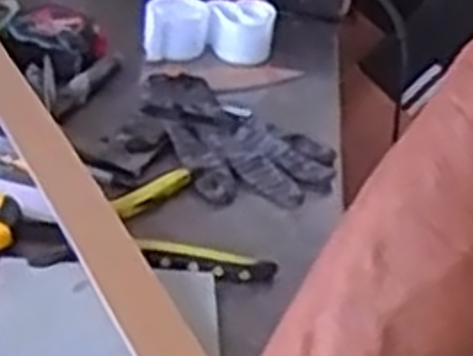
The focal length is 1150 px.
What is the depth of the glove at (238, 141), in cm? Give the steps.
Edges: (141, 85), (330, 189)
Physical size: about 17.6 cm
Size in the image = sqrt((330 - 141)^2 + (189 - 85)^2) = 216 px
Depth = focal length * physical size / size in the image = 1150 * 17.6 / 216 = 93.7 cm
